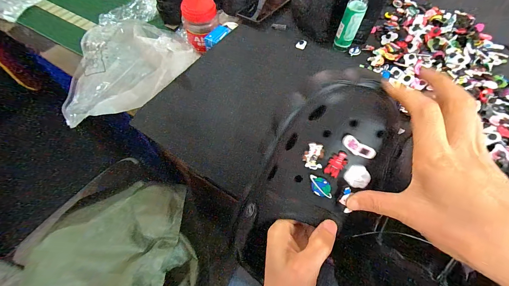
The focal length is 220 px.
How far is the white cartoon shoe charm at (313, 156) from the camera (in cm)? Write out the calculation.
Endpoints: (313, 142), (313, 170)
True size ≈ 2.8 cm
Size in the image = 170 - 142 = 28 px
Distance = focal length * true size / size in the image = 220 * 2.8 / 28 = 22.0 cm
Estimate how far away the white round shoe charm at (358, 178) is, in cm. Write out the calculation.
Endpoints: (343, 176), (370, 176)
True size ≈ 2.8 cm
Size in the image = 370 - 343 = 27 px
Distance = focal length * true size / size in the image = 220 * 2.8 / 27 = 22.8 cm
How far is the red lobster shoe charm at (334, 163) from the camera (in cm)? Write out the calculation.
Endpoints: (344, 152), (327, 174)
True size ≈ 2.8 cm
Size in the image = sqrt((344 - 327)^2 + (174 - 152)^2) = 28 px
Distance = focal length * true size / size in the image = 220 * 2.8 / 28 = 22.0 cm
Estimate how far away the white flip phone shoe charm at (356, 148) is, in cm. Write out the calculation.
Endpoints: (342, 138), (373, 157)
True size ≈ 3.6 cm
Size in the image = sqrt((373 - 342)^2 + (157 - 138)^2) = 36 px
Distance = focal length * true size / size in the image = 220 * 3.6 / 36 = 22.0 cm
